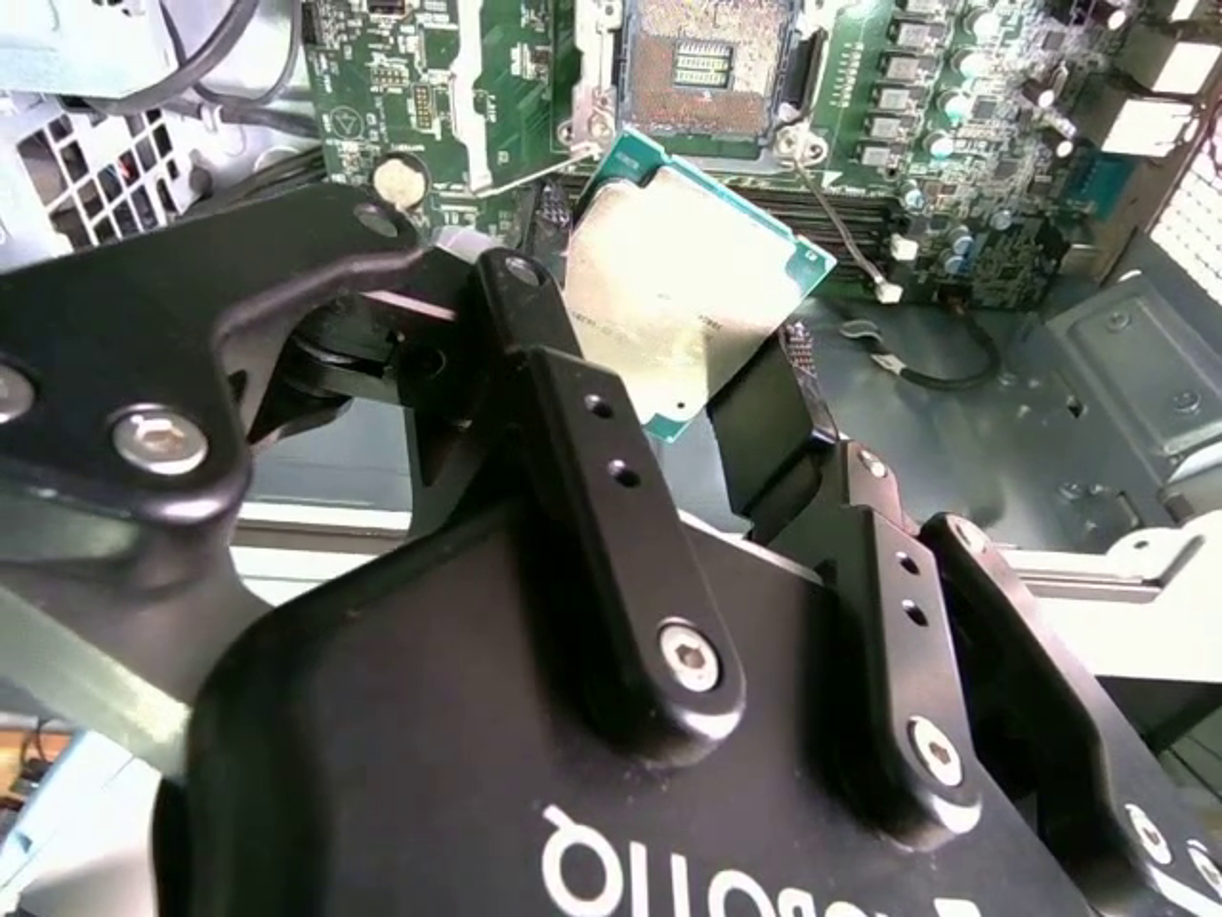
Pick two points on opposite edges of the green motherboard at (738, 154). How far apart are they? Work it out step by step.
True size ≈ 30.5 cm
Edge pixels: (327, 154), (1165, 154)
Size in pixels = 1165 - 327 = 838 px
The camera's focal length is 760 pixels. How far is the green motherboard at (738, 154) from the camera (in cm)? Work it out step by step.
Distance = focal length * true size / size in pixels = 760 * 30.5 / 838 = 27.7 cm
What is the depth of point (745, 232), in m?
0.144
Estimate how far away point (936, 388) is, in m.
0.295
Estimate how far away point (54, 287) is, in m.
0.072
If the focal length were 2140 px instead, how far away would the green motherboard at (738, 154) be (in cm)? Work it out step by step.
Distance = focal length * true size / size in pixels = 2140 * 30.5 / 838 = 77.9 cm
